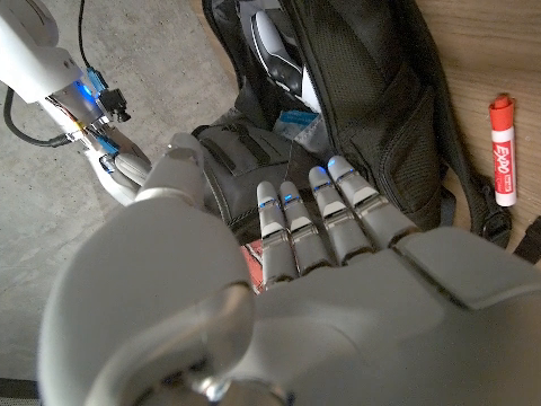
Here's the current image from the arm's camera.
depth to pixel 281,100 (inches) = 19.3
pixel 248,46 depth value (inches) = 17.7
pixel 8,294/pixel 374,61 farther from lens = pixel 8,294
